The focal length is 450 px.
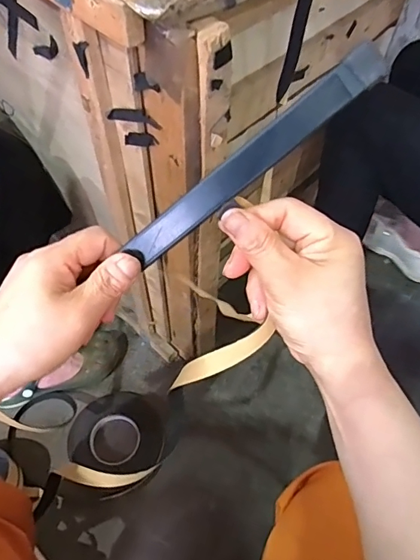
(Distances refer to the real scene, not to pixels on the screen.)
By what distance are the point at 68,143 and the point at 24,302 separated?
15.97 inches

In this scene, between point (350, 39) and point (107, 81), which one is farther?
point (350, 39)

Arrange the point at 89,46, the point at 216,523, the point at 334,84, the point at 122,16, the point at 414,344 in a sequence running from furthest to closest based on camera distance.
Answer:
the point at 414,344 > the point at 216,523 > the point at 89,46 > the point at 122,16 > the point at 334,84

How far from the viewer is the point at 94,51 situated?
39.5 centimetres

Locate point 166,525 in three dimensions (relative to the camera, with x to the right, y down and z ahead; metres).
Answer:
(-0.067, 0.375, 0.685)

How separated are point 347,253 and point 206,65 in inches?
7.85

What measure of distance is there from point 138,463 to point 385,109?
668 millimetres

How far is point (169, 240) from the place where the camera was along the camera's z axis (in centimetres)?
27.6

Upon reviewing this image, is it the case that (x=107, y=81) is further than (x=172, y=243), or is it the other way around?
(x=107, y=81)

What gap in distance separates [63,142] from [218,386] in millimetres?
481

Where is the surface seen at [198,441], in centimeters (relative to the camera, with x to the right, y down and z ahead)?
(-1.9, 26.8, 74.5)

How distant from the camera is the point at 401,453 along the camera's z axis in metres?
0.247

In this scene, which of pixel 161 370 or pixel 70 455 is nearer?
pixel 70 455

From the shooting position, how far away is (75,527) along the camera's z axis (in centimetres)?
67.8

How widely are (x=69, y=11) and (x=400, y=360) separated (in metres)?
0.812

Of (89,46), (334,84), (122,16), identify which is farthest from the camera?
(89,46)

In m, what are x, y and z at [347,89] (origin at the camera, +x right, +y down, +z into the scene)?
(0.074, -0.103, 0.242)

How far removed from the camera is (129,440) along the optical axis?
746 mm

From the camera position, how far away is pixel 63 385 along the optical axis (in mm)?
772

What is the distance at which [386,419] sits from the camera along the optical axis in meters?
0.248

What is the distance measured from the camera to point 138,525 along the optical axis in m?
0.685

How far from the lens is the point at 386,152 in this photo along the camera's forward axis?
65.5 centimetres

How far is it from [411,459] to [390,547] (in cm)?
5.7
